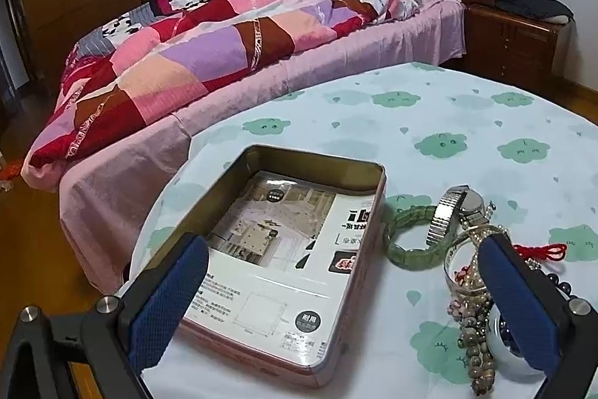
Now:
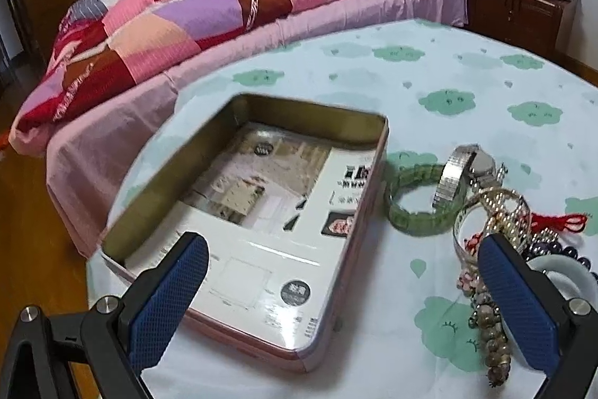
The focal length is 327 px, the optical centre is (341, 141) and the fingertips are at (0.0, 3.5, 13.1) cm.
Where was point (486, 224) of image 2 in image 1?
[473, 258]
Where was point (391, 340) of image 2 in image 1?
[390, 360]
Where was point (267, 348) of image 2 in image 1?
[283, 364]
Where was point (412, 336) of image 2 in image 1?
[409, 355]
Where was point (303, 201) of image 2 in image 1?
[312, 242]
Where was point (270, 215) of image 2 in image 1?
[284, 255]
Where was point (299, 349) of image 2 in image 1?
[312, 365]
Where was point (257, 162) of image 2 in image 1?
[269, 208]
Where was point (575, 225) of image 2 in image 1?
[556, 254]
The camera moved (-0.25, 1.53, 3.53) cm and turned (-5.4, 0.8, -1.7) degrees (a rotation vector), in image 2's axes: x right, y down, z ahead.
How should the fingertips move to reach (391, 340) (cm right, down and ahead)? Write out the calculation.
In image 1: (390, 360)
Lens distortion: too large to triangulate
Depth ≈ 16.6 cm
Right of the camera ≈ 2.9 cm
Down from the camera ≈ 11.8 cm
From the fingertips = (right, down, depth) - fingertips = (2.9, 11.8, 16.6) - (0.0, 3.5, 13.1) = (2.9, 8.3, 3.5) cm
Between the fingers? no
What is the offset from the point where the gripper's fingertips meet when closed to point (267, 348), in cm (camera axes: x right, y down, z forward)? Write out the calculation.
In image 1: (283, 364)
Lens distortion: too large to triangulate
Depth ≈ 12.8 cm
Right of the camera ≈ -3.5 cm
Down from the camera ≈ 9.7 cm
From the fingertips = (right, down, depth) - fingertips = (-3.5, 9.7, 12.8) - (0.0, 3.5, 13.1) = (-3.5, 6.2, -0.3) cm
Between the fingers? no
